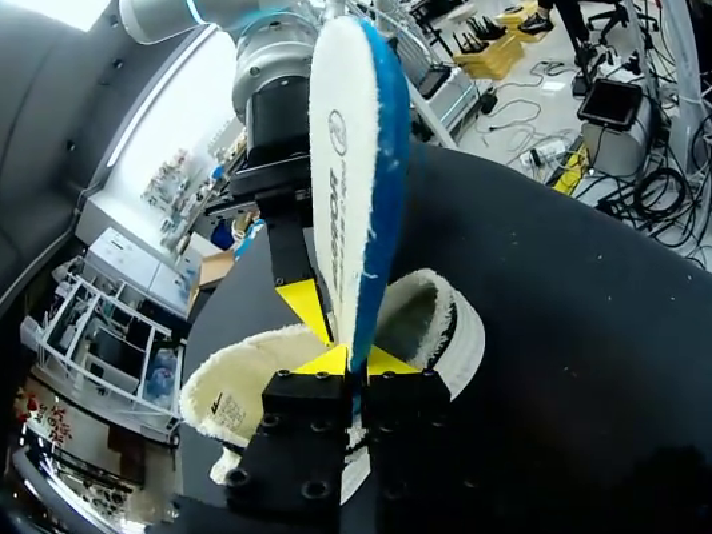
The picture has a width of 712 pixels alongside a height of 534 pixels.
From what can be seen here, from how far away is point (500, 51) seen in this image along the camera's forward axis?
136.2 centimetres

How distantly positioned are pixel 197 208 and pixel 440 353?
4561 millimetres

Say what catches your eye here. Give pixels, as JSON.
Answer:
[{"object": "insole", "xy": [349, 144]}, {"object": "shoe", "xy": [429, 311]}]

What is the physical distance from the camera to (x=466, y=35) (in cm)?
147.8

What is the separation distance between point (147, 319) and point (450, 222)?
3731 millimetres

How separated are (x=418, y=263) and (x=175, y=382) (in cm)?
339.4

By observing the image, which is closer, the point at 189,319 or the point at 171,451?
the point at 189,319

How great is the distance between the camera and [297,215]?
0.159 m

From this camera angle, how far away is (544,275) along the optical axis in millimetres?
156

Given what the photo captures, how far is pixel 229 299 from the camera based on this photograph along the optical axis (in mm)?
547

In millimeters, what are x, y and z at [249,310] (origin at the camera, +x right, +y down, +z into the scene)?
(-177, 74, 444)

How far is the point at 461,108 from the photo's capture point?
1421 mm

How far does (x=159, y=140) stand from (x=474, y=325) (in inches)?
196.60

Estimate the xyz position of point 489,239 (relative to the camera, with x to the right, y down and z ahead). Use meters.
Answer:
(0.103, -0.020, 0.200)

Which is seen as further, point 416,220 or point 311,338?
point 416,220

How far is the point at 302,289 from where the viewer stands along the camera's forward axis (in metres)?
0.138

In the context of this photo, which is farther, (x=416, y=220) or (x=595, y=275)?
(x=416, y=220)

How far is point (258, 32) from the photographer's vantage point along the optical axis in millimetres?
181
